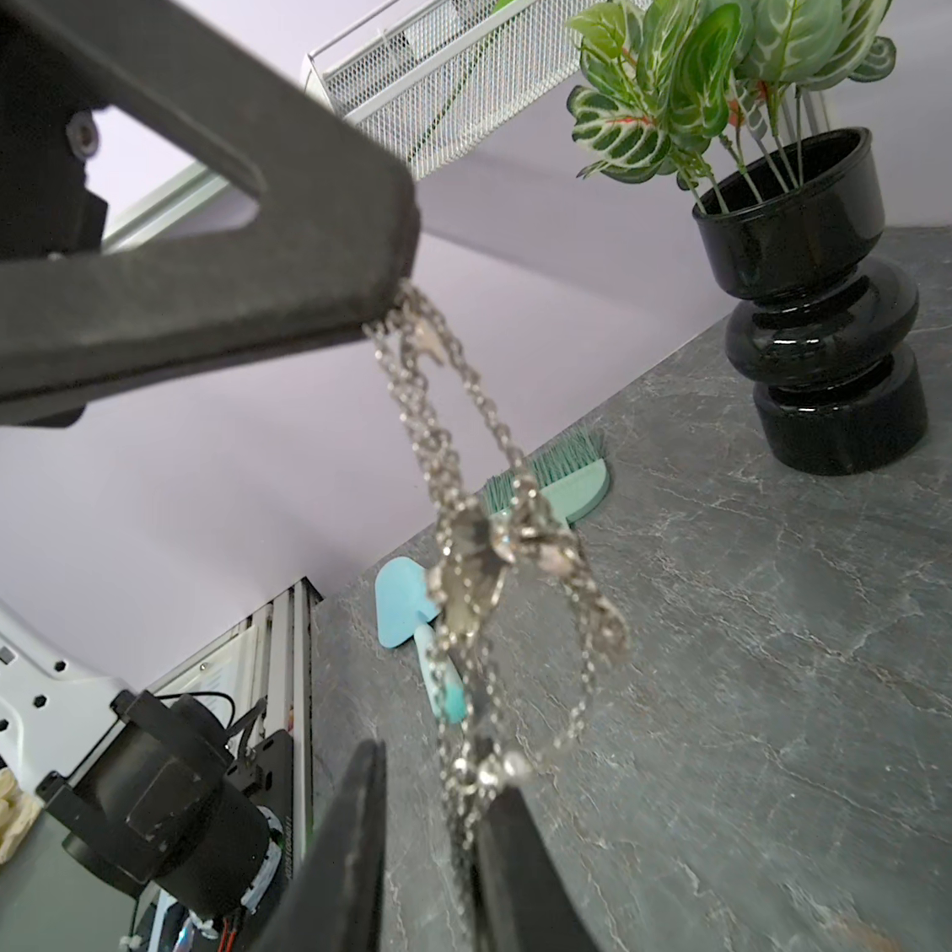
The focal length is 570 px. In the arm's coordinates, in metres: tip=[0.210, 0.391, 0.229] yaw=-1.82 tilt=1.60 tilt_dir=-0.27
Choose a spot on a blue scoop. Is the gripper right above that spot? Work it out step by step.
Blue scoop: pixel (407, 613)
Spot straight below the gripper: below the picture
Offset right in the picture ≈ -0.135 m
Offset up in the picture ≈ 0.327 m
Picture right, in the arm's axes = (cos(yaw), sin(yaw)) = (cos(-1.82), sin(-1.82)) = (-0.247, -0.969)
Picture up, in the arm's axes = (-sin(yaw), cos(yaw)) = (0.969, -0.247)
Move = offset right · picture right + offset up · picture up = -0.135 · (-0.247, -0.969) + 0.327 · (0.969, -0.247) = (0.350, 0.050) m
New position = tip + move = (0.210, 0.391) + (0.350, 0.050) = (0.560, 0.441) m
Length of the move = √(0.350² + 0.050²) = 0.354 m
Lined up (within 0.02 m)? 0.354 ≥ 0.02, so no
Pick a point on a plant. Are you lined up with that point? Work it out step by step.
Plant: pixel (694, 65)
Spot straight below the gripper: below the picture
Offset right in the picture ≈ 0.189 m
Offset up in the picture ≈ 0.282 m
Picture right, in the arm's axes = (cos(yaw), sin(yaw)) = (cos(-1.82), sin(-1.82)) = (-0.247, -0.969)
Picture up, in the arm's axes = (-sin(yaw), cos(yaw)) = (0.969, -0.247)
Move = offset right · picture right + offset up · picture up = 0.189 · (-0.247, -0.969) + 0.282 · (0.969, -0.247) = (0.227, -0.253) m
New position = tip + move = (0.210, 0.391) + (0.227, -0.253) = (0.437, 0.138) m
Length of the move = √(0.227² + (-0.253)²) = 0.340 m
Lined up (within 0.02 m)? 0.340 ≥ 0.02, so no
